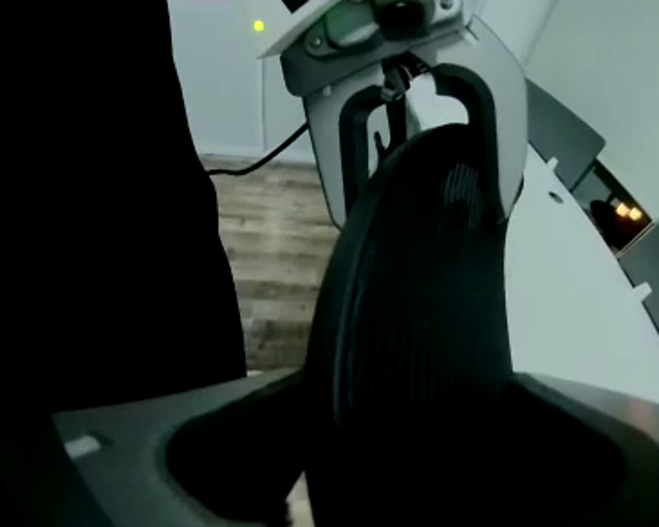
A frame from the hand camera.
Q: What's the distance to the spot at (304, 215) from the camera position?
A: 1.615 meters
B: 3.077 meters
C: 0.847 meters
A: A
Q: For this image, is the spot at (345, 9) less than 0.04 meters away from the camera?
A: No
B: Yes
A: A
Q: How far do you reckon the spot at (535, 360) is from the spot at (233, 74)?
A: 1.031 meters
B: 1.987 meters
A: B
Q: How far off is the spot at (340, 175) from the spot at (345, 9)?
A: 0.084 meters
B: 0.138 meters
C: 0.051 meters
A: A
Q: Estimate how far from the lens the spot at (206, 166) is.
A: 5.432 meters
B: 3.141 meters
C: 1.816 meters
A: C
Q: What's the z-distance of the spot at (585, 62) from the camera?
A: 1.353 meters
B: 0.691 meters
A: B
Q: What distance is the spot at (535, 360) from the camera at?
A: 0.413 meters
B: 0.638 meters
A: A
